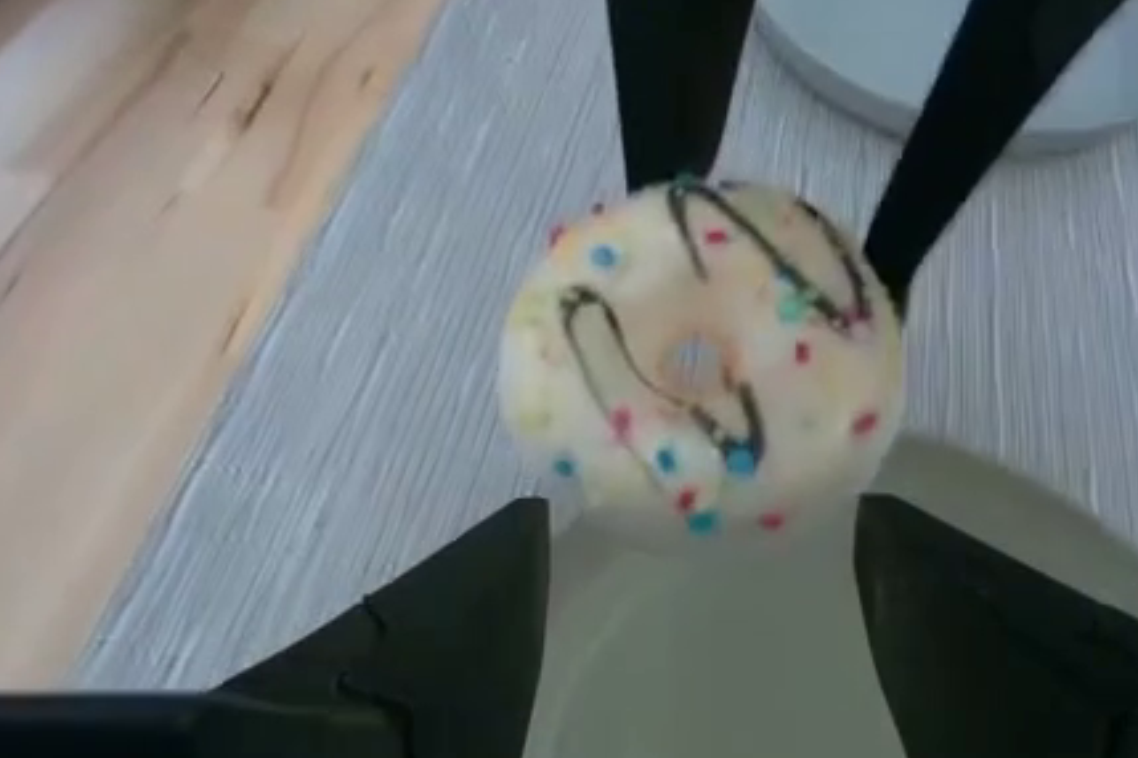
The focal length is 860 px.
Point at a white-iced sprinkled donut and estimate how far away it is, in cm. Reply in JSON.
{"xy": [698, 271], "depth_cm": 10.2}
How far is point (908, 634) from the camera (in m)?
0.09
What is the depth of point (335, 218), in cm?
30.7
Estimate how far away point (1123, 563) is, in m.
0.22
